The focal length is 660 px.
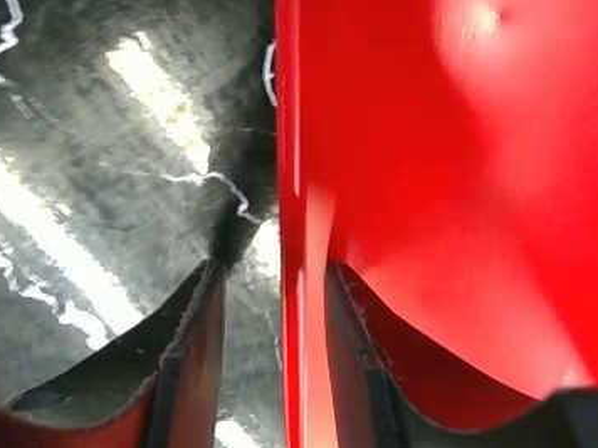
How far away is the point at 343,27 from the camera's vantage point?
121 millimetres

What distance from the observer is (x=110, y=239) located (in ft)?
0.497

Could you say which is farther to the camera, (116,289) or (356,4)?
(116,289)

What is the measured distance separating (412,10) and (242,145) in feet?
0.142

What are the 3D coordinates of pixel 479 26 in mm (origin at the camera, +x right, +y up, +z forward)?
(33, 36, 120)

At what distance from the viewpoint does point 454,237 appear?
143 mm

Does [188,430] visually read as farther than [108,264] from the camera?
No

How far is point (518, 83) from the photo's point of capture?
125 mm

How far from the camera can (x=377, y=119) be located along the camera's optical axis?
0.424ft

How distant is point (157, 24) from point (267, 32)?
0.070ft

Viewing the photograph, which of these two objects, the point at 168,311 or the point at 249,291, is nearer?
the point at 168,311

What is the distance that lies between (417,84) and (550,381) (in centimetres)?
8.5

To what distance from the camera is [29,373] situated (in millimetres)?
177

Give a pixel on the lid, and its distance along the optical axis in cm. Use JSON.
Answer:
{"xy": [578, 118], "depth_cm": 12.8}

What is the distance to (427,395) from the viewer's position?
0.078 m

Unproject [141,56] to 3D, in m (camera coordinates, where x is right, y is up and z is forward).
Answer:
(-0.031, 0.033, 0.128)

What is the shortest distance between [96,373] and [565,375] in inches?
4.76

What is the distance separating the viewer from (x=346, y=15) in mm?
120
